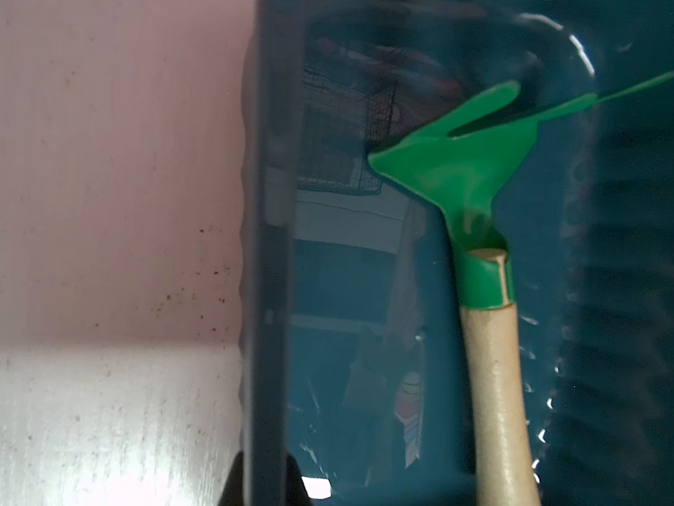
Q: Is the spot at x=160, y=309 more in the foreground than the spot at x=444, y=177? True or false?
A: true
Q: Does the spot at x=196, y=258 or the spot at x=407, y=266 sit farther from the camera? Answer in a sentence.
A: That would be the spot at x=407, y=266.
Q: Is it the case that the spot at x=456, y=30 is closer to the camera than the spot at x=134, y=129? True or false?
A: false
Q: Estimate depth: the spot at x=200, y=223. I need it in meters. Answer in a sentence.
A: It's 0.105 m away.
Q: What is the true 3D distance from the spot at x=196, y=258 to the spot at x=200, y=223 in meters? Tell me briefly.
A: 0.010 m or so.
